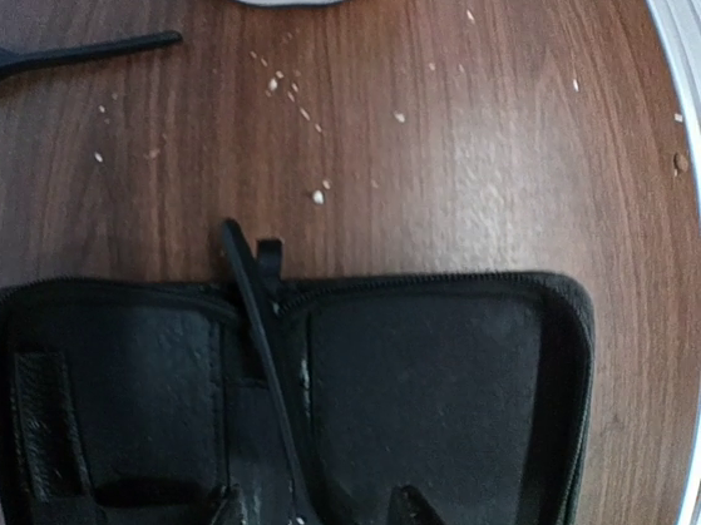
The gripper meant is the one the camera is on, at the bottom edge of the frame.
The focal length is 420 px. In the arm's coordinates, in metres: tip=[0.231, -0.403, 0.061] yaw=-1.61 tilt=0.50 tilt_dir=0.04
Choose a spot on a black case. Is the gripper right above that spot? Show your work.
Black case: at (373, 426)
Going straight down, the gripper lands at: (319, 457)
Gap right in the image ≈ 0.017 m
Gap up in the image ≈ 0.012 m
Image right, in the arm's axes = (cos(yaw), sin(yaw)) = (cos(-1.61), sin(-1.61)) = (-0.039, -0.999)
Image up, in the arm's axes = (-sin(yaw), cos(yaw)) = (0.999, -0.039)
Move = gap right * image right + gap up * image up = 0.017 * (-0.039, -0.999) + 0.012 * (0.999, -0.039) = (0.011, -0.017) m
Target = tip + move = (0.231, -0.403) + (0.011, -0.017) = (0.242, -0.420) m
Distance to move = sqrt(0.011^2 + (-0.017)^2) = 0.02025 m
Lined up (within 0.02 m)? 0.02025 >= 0.02, so no
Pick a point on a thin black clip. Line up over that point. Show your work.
Thin black clip: at (3, 63)
Going straight down, the gripper lands at: (319, 457)
Gap right in the image ≈ -0.147 m
Gap up in the image ≈ 0.160 m
Image right, in the arm's axes = (cos(yaw), sin(yaw)) = (cos(-1.61), sin(-1.61)) = (-0.039, -0.999)
Image up, in the arm's axes = (-sin(yaw), cos(yaw)) = (0.999, -0.039)
Move = gap right * image right + gap up * image up = -0.147 * (-0.039, -0.999) + 0.160 * (0.999, -0.039) = (0.166, 0.141) m
Target = tip + move = (0.231, -0.403) + (0.166, 0.141) = (0.397, -0.262) m
Distance to move = sqrt(0.166^2 + 0.141^2) = 0.218 m
Lined up before the move (within 0.02 m)? 0.218 >= 0.02, so no
